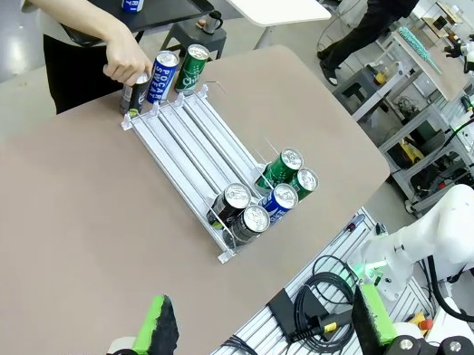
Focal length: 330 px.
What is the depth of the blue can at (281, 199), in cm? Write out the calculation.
Physical span ≈ 6.6 cm
Endpoints: (267, 211), (294, 189)
Span in pixels = √((294 − 267)² + (211 − 189)²) = 35 px
Distance = focal length × physical span / span in pixels = 330 × 6.6 / 35 = 62.2 cm
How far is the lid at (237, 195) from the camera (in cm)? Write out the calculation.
Physical span ≈ 4.9 cm
Endpoints: (228, 186), (247, 205)
Span in pixels = √((247 − 228)² + (205 − 186)²) = 27 px
Distance = focal length × physical span / span in pixels = 330 × 4.9 / 27 = 59.9 cm
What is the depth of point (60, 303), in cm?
49.8
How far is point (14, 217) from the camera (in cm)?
51.8
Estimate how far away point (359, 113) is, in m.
2.06
